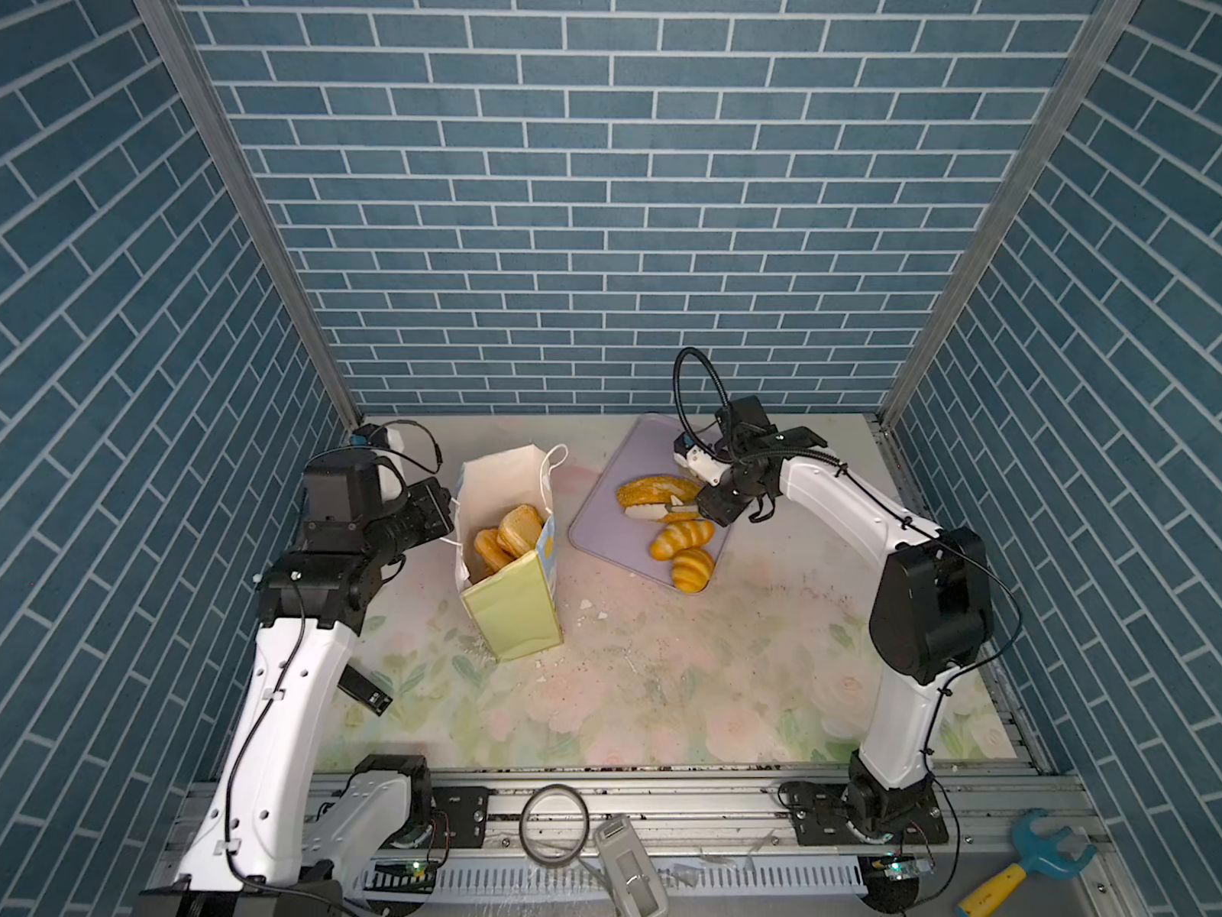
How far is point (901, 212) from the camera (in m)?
0.941
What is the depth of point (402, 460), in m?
0.557
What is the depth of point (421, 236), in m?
0.965
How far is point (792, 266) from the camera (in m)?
1.007
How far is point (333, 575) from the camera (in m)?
0.477
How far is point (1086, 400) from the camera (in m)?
0.768
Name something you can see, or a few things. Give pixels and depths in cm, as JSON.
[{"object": "twisted ring bread", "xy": [489, 554], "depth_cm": 83.4}, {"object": "paper bag with floral sides", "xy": [504, 515], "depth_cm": 85.1}, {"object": "triangular toast bread", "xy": [518, 533], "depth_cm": 82.3}, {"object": "striped round roll", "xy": [692, 568], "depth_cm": 95.1}, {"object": "blue yellow toy wrench", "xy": [1046, 853], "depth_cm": 70.5}, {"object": "aluminium base rail", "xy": [703, 835], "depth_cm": 74.0}]
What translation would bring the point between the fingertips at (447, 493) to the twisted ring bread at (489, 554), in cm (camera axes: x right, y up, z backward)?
3.7, -9.5, -9.6
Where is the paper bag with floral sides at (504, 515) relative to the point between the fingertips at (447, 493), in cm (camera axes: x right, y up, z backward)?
5.6, -3.9, -11.3
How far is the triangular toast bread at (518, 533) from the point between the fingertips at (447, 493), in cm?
13.4
